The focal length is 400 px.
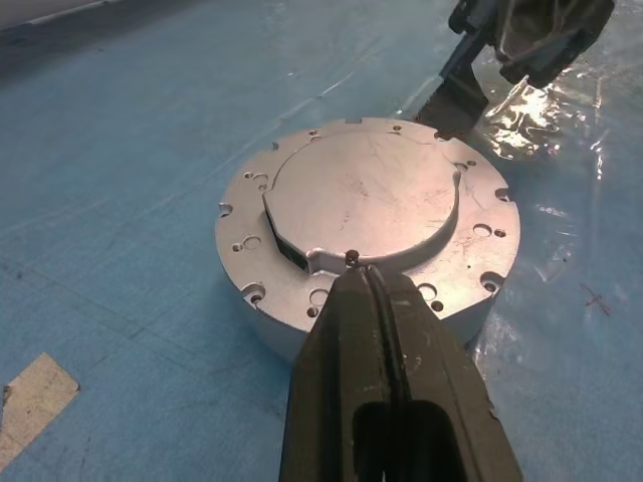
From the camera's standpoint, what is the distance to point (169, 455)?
0.11 m

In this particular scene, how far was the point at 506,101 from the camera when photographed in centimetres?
24.2

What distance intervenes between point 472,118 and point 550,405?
151mm

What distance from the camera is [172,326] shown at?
0.466ft

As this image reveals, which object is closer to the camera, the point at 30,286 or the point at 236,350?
the point at 236,350

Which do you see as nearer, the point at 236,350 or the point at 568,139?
the point at 236,350

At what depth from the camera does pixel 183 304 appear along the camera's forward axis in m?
0.15

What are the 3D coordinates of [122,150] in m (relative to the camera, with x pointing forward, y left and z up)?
(0.241, 0.125, 0.057)

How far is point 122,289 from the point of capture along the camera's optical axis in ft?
0.52

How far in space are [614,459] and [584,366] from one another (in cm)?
2.6

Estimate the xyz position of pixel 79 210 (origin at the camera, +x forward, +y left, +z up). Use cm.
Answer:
(20.0, 12.5, 1.7)

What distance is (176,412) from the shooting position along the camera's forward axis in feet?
0.39

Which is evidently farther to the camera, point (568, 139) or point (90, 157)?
point (90, 157)

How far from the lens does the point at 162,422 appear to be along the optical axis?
118mm

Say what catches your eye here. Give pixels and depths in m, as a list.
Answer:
- lid (364, 197): 0.121 m

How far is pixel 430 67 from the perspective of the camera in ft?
0.94

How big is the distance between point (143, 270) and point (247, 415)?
0.268ft

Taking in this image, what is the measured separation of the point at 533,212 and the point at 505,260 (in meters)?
0.07
